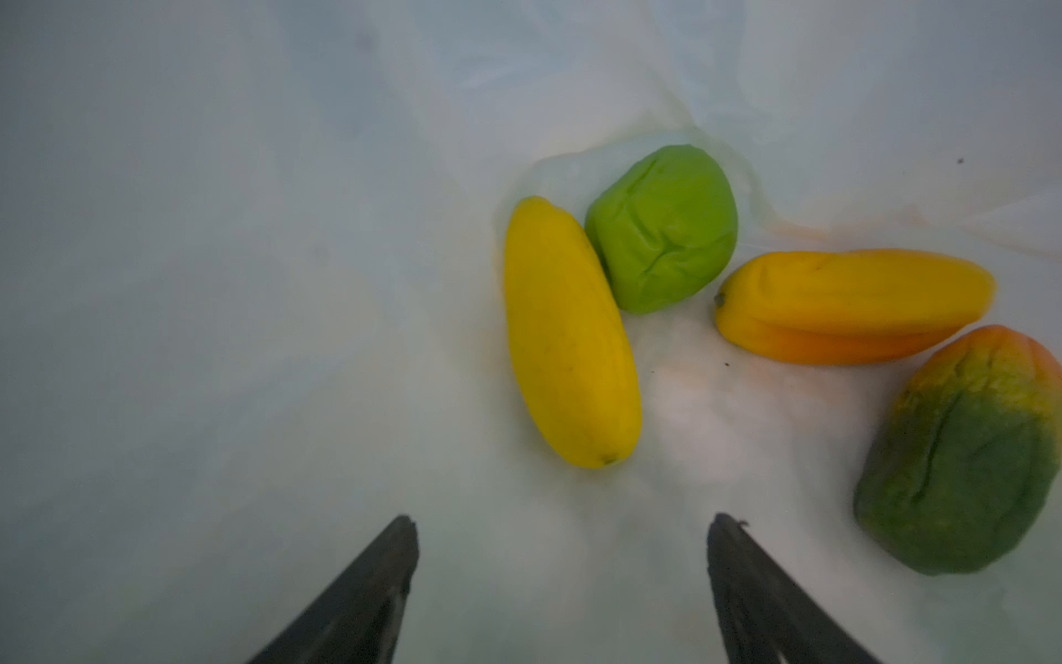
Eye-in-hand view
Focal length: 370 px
Drawing a vertical divider line midway between the long yellow fruit at 872,305 and the green fruit at 661,219, which side of it is the green fruit at 661,219 on, right or left? Return JSON. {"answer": "left"}
Suppose a coordinate system puts the green fruit at 661,219 at a lower x than the long yellow fruit at 872,305. Toward which image side, right or left, does x increase? Return JSON. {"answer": "right"}
